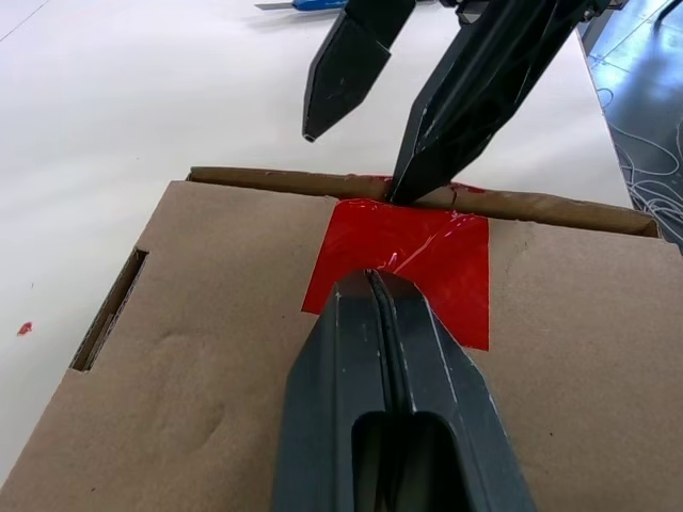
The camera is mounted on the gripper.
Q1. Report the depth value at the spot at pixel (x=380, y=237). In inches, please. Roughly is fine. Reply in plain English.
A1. The estimated depth of the spot at pixel (x=380, y=237) from the camera is 4 inches.

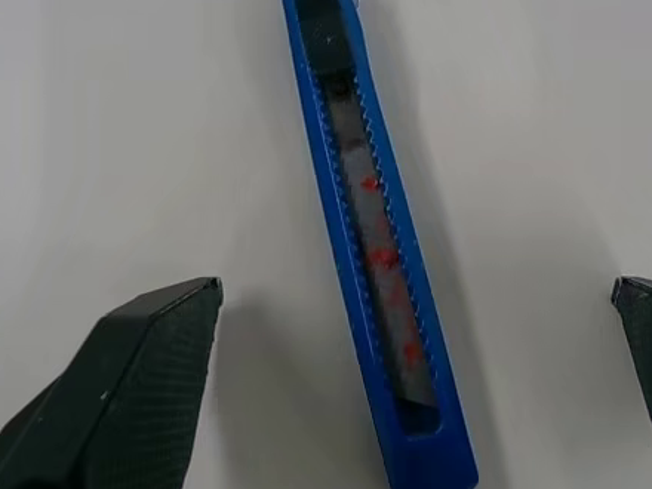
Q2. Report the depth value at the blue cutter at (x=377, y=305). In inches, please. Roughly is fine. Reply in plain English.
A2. The estimated depth of the blue cutter at (x=377, y=305) from the camera is 4 inches.

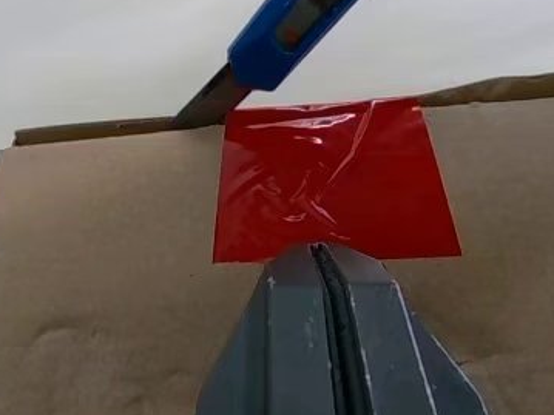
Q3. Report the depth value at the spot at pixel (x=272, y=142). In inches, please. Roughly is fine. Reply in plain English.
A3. The estimated depth of the spot at pixel (x=272, y=142) from the camera is 5 inches.

